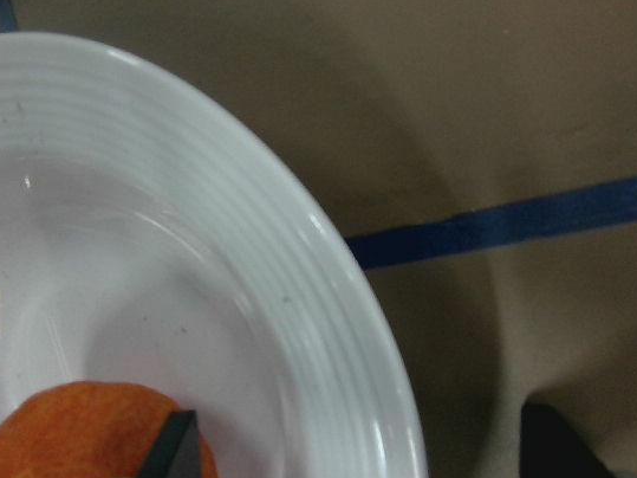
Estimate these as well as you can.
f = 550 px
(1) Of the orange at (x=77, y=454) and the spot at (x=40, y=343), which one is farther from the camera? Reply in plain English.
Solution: I think the spot at (x=40, y=343).
